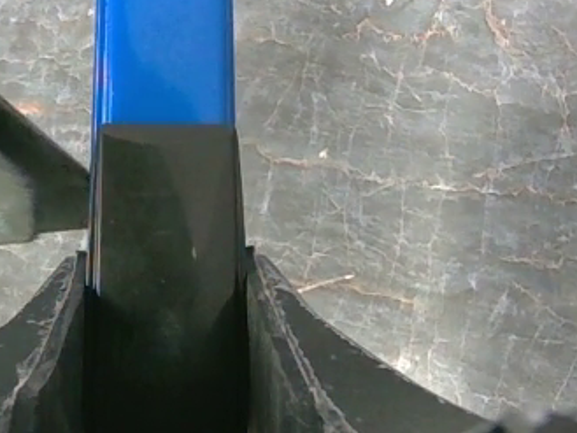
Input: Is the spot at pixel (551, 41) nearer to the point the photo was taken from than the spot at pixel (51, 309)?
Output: No
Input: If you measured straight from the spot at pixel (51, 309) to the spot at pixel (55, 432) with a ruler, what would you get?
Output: Approximately 1.9 cm
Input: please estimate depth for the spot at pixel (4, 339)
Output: Approximately 9.6 cm
